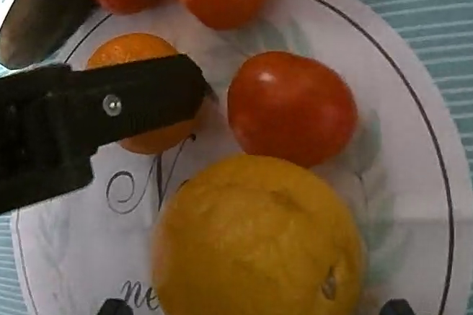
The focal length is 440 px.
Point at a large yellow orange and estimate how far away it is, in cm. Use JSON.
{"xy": [259, 258], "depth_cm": 9.2}
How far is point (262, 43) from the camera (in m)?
0.139
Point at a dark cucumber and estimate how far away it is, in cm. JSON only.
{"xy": [55, 1], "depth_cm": 15.6}
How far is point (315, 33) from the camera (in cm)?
13.2
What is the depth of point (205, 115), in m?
0.149
